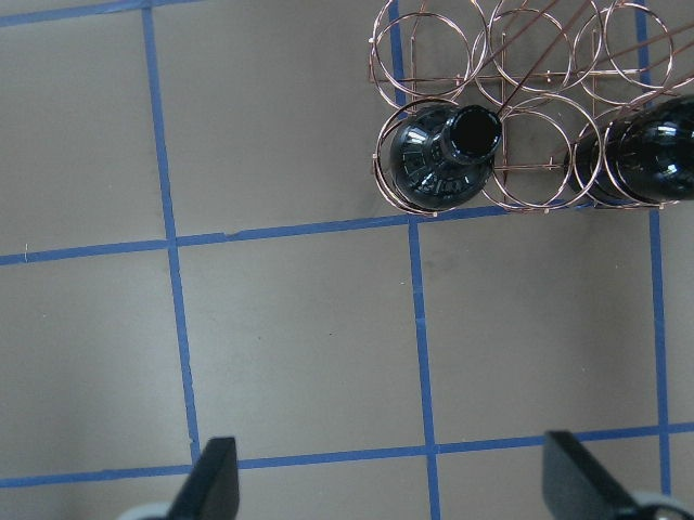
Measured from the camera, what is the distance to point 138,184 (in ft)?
1.650

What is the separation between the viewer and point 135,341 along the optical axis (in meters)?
0.516

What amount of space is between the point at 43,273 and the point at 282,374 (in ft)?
0.873

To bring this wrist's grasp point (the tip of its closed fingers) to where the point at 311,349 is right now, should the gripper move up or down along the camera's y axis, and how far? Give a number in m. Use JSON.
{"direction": "down", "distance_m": 0.035}

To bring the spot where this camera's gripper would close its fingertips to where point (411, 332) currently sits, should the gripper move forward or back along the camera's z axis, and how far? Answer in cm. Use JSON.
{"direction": "forward", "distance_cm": 34.7}

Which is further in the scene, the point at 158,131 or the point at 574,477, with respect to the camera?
the point at 158,131

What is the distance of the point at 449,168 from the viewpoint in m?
0.308

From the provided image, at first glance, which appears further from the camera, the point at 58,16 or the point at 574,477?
the point at 58,16

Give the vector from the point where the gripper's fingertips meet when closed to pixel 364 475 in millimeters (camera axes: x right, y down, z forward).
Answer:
(1, 167, 361)

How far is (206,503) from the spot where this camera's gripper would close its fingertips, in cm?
6.4

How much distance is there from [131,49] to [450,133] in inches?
15.41

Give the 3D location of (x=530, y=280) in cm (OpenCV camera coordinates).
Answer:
(17.6, 2.3, 49.9)

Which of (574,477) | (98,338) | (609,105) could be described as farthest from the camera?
(98,338)

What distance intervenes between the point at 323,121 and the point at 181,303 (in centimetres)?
23.3

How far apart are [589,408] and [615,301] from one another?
11.2cm

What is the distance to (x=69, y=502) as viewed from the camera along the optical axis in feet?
1.746

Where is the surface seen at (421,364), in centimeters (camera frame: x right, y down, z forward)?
(6.9, 11.0, 51.0)

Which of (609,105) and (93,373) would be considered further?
(93,373)

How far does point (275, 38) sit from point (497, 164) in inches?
9.76

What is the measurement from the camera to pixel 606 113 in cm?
48.3

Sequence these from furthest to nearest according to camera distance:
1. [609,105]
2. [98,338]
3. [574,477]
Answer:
[98,338] → [609,105] → [574,477]

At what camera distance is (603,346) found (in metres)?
0.502

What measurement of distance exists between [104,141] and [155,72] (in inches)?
3.39

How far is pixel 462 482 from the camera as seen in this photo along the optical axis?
0.518 m

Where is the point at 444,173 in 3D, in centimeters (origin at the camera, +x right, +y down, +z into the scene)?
(5.7, -5.2, 31.4)

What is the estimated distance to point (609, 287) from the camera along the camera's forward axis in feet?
1.632

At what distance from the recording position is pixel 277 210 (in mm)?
501
